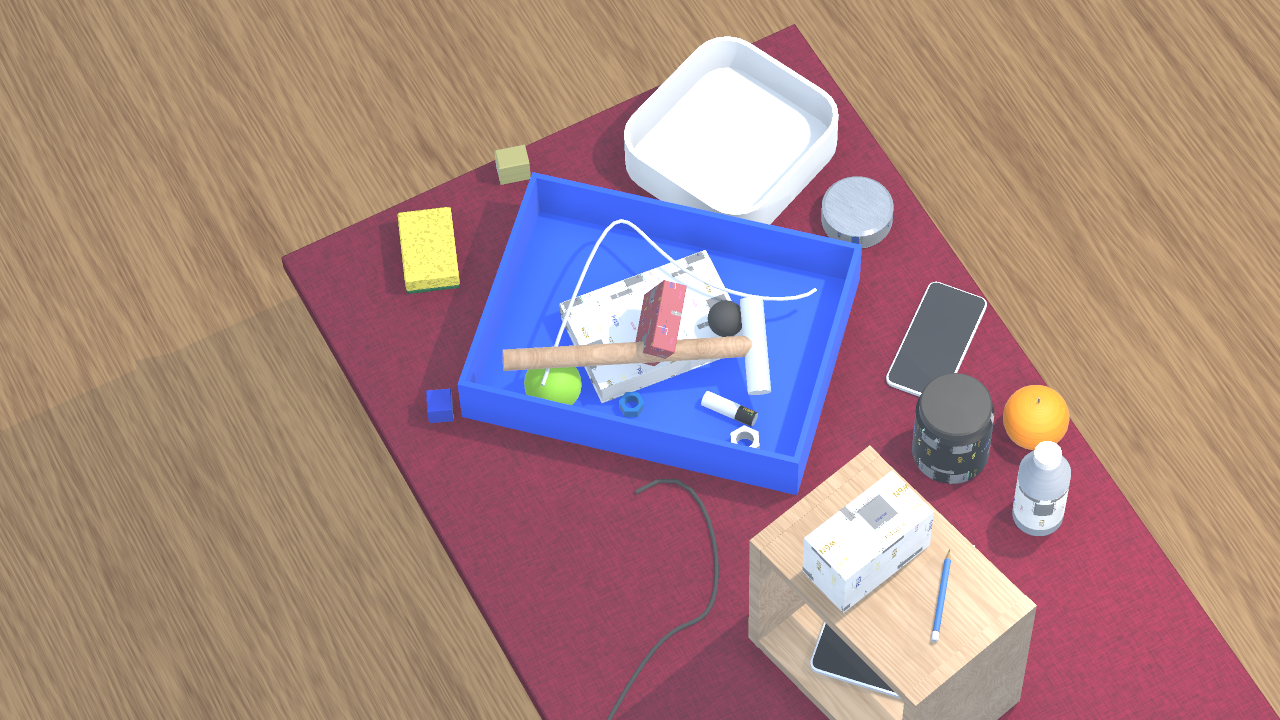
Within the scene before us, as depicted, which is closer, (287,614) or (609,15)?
(287,614)

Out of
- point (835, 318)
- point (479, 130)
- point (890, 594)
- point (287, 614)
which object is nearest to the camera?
point (890, 594)

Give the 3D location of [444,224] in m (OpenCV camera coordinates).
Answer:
(-0.232, -0.161, 3.975)

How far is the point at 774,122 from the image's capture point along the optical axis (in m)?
4.071

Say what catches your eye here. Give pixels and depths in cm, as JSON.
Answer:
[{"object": "hammer", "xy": [683, 351], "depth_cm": 382.3}, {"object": "block", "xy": [512, 164], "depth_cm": 400.8}]

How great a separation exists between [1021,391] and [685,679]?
50.9cm

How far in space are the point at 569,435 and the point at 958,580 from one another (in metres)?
0.560

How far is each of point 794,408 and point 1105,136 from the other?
1.149 metres

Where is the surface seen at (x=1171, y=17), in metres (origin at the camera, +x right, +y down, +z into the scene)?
(0.784, -0.505, 4.938)

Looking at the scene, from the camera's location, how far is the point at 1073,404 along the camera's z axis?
460.9cm

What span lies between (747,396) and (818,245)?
197mm

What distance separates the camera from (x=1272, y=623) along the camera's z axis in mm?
4433

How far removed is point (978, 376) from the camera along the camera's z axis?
3.887 m

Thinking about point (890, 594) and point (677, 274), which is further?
point (677, 274)

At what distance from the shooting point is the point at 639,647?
372.0 centimetres

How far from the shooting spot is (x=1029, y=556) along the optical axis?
12.359 feet

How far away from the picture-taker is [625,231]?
3.996 m

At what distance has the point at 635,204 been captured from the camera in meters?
3.941
